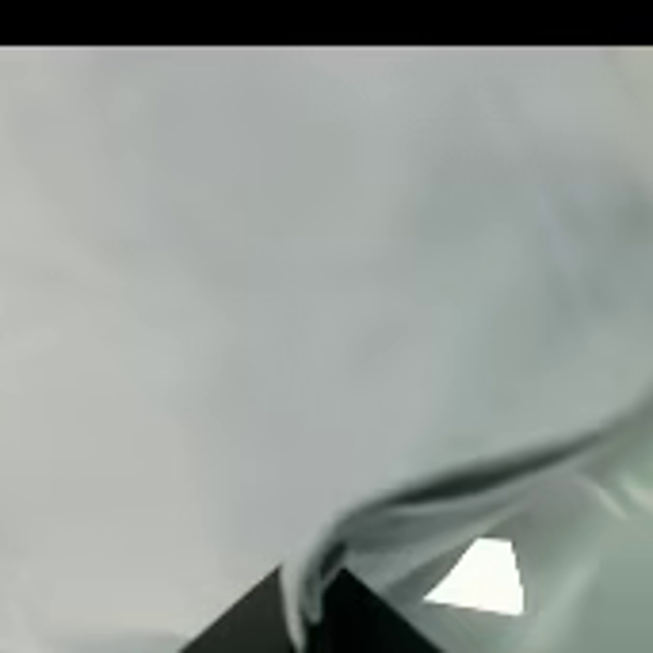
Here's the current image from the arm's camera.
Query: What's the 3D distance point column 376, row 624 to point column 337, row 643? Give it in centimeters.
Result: 0.8 cm
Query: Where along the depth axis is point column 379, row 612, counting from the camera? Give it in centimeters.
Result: 15.7 cm
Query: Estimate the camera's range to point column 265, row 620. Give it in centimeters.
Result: 15.3 cm
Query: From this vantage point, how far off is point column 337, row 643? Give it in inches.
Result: 5.9 in
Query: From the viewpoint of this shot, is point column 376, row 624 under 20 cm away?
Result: yes
